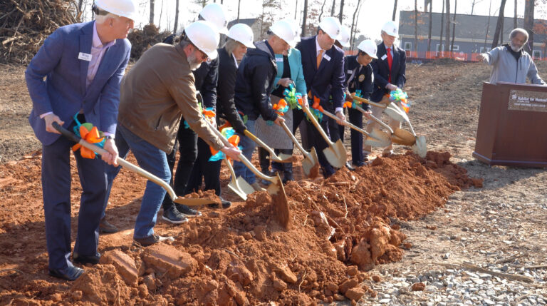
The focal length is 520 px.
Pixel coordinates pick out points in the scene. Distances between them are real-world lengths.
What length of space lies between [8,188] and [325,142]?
12.4 ft

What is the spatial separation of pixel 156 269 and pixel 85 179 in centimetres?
79

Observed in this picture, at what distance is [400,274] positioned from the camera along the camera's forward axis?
407 centimetres

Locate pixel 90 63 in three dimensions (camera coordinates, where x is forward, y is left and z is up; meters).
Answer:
(3.34, 1.17, 0.57)

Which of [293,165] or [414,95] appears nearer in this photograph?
[293,165]

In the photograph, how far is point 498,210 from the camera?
233 inches

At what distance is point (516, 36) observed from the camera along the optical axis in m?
8.12

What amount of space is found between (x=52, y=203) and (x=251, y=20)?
181 ft

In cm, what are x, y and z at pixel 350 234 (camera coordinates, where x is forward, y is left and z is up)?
(459, -68, -71)

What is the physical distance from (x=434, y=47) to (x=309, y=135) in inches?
2035

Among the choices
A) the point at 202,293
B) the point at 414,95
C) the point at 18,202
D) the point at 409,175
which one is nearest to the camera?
the point at 202,293

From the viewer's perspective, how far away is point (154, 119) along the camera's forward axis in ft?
12.8

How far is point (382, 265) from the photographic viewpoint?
14.0ft

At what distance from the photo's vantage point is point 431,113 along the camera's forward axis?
1359 cm

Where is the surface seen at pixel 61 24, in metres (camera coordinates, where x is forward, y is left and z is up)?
(16.28, 6.58, 3.98)

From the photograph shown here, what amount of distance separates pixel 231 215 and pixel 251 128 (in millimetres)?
1729

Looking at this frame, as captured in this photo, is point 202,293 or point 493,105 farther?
point 493,105

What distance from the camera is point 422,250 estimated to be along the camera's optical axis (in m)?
4.63

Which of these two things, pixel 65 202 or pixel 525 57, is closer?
pixel 65 202

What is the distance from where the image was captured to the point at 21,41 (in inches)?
605

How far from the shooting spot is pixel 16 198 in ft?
17.9

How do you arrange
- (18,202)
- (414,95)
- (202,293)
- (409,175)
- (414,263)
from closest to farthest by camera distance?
(202,293)
(414,263)
(18,202)
(409,175)
(414,95)

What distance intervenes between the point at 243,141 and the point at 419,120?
26.0 feet
